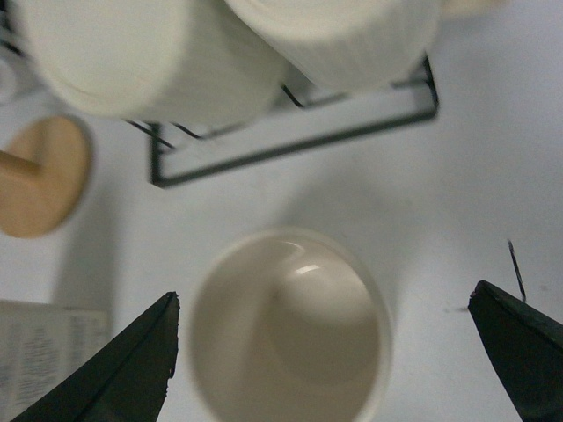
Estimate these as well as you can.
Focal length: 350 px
The side-to-side move that centers the gripper on the cup at [291, 330] is 0.2 centimetres left.
Per the wrist feed, pointing the jaws at the cup at [291, 330] needs a move down.
In the pointing direction, the distance still to close between the jaws and the cup at [291, 330] is 8.6 centimetres.
